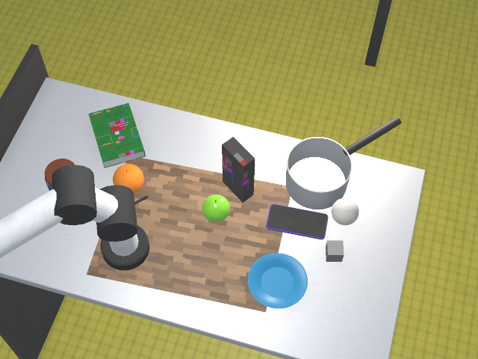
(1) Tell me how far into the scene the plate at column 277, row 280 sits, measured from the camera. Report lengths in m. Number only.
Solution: 1.9
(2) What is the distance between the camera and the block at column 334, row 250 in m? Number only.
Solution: 1.9
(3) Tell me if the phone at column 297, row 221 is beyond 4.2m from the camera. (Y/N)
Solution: N
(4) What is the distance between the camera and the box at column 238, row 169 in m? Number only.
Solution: 1.9
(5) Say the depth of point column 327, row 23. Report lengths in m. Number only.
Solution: 3.6
